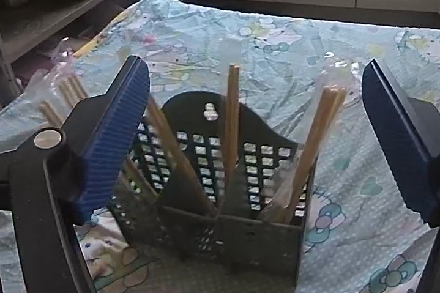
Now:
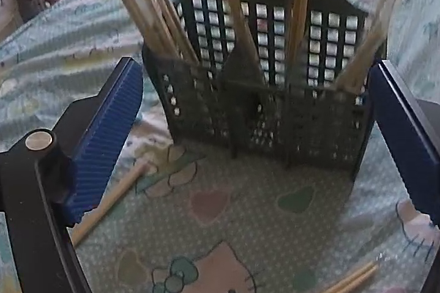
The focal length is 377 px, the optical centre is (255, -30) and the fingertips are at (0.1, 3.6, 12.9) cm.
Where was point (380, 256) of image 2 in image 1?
out of view
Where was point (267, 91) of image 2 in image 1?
[200, 218]
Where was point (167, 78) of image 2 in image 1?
[115, 199]
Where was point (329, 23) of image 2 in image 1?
[262, 152]
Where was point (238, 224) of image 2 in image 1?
out of view
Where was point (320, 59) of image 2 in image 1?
[259, 180]
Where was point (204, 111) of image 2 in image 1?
[154, 220]
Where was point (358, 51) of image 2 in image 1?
[288, 181]
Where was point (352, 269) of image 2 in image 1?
out of view
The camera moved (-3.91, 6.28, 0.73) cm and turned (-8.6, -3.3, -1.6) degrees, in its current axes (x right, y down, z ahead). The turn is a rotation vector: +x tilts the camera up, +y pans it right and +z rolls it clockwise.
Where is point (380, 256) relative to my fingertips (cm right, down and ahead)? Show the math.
In image 1: out of view, so can't triangulate
Depth by eye: about 20.2 cm
Right of the camera: about 9.1 cm
Down from the camera: about 20.7 cm
Offset = (right, down, depth) - fingertips = (9.1, 20.7, 20.2) - (0.1, 3.6, 12.9) = (9.0, 17.1, 7.3) cm
Between the fingers? no
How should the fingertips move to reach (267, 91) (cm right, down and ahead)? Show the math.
In image 1: (200, 218)
Lens distortion: too large to triangulate
Depth by eye: about 24.9 cm
Right of the camera: about 0.8 cm
Down from the camera: about 8.3 cm
Offset = (right, down, depth) - fingertips = (0.8, 8.3, 24.9) - (0.1, 3.6, 12.9) = (0.7, 4.7, 12.0) cm
Between the fingers? no
